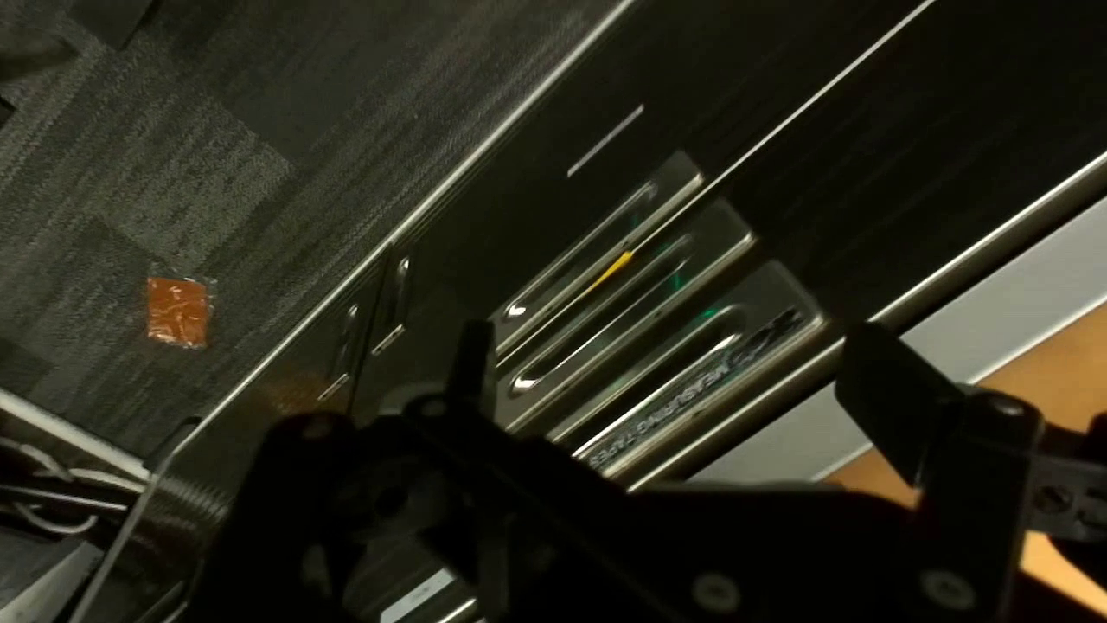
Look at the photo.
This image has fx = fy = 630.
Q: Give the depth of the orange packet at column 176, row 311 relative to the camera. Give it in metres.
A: 1.28 metres.
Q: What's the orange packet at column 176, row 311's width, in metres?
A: Somewhere near 0.12 metres.
